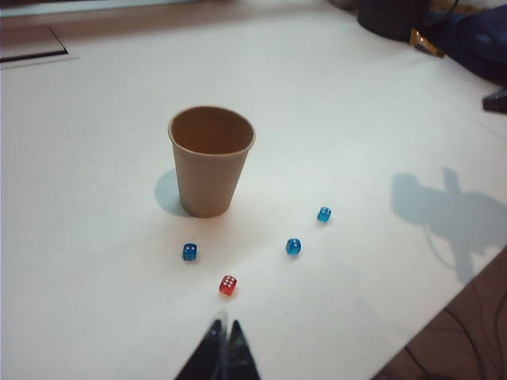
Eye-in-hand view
Question: Give the straight-line distance between the cup at (211,138) and the tool tip. Report lengths in millimeters. Digits only.
Answer: 281

Question: Tell me how far the end effector's fingertips are from the blue die at (188,248). Report lengths in millimeters. Digits only.
Answer: 233

Question: What's the spacing between the jaw tips and the red die at (227,283), in millimeters? Digits only.
Answer: 214

